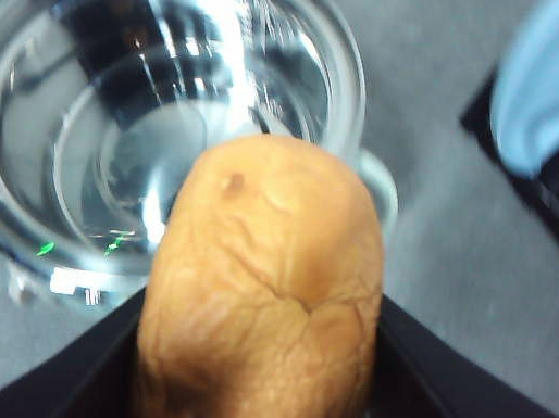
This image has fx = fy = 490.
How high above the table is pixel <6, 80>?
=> It's 12.0 cm up.
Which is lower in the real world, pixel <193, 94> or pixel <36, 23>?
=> It's pixel <193, 94>.
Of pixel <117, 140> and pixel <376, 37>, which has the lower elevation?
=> Pixel <376, 37> is lower.
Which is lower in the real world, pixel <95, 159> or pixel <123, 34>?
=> It's pixel <95, 159>.
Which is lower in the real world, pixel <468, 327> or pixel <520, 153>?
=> It's pixel <468, 327>.
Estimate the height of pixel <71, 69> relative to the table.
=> Its height is 7.6 cm.
